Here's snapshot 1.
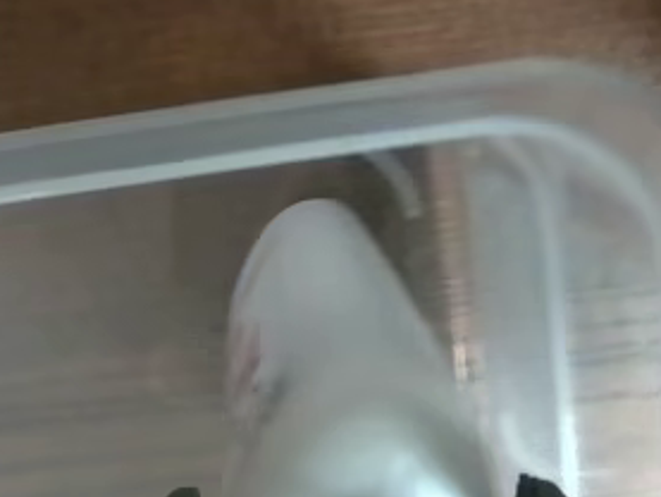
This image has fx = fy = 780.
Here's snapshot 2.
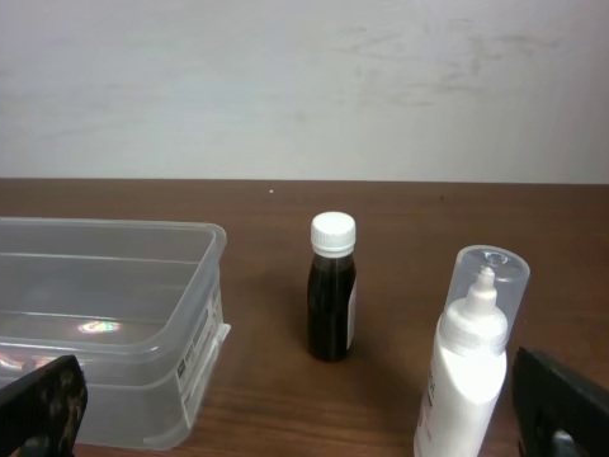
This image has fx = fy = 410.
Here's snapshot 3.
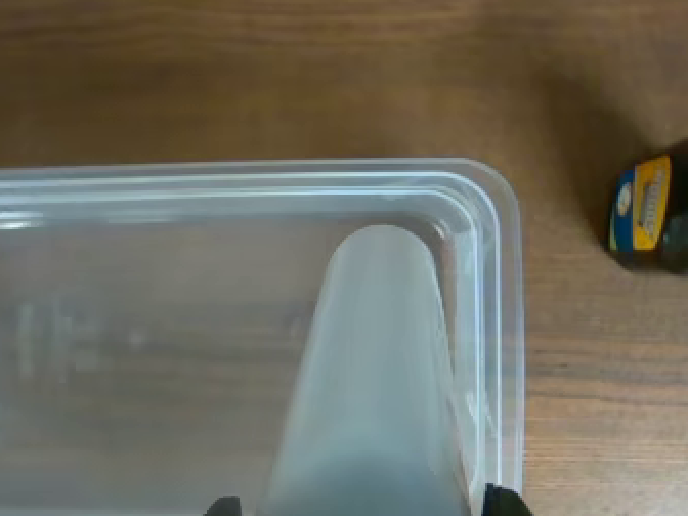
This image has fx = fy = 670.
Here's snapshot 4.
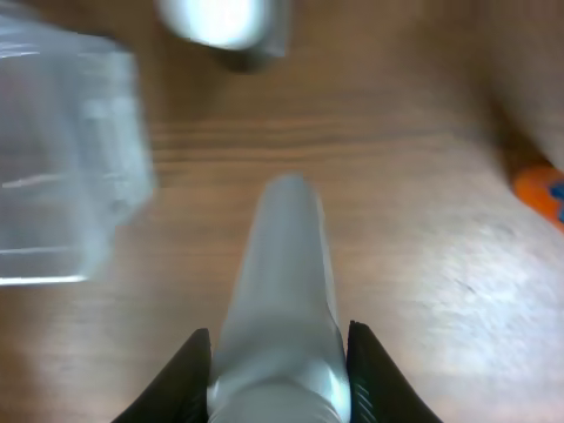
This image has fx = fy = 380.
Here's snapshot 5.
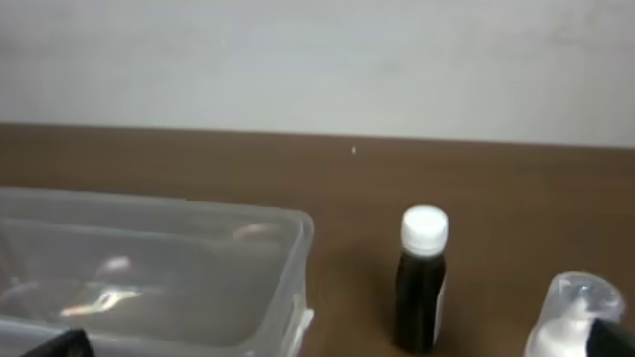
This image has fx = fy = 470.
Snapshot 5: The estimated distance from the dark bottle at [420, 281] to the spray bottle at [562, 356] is 11.7 cm.
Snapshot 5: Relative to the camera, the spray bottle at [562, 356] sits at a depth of 20.7 cm.
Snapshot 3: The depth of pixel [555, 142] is 30.6 cm.
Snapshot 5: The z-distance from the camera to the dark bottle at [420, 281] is 31.7 cm.
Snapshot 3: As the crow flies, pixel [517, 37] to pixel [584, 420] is 17.8 cm.
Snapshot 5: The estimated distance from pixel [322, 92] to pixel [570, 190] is 33.1 cm.
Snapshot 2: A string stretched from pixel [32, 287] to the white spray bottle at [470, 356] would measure 35.9 cm.
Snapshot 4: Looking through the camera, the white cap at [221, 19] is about 12.9 cm away.
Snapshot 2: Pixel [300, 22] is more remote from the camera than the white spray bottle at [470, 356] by 34.8 cm.
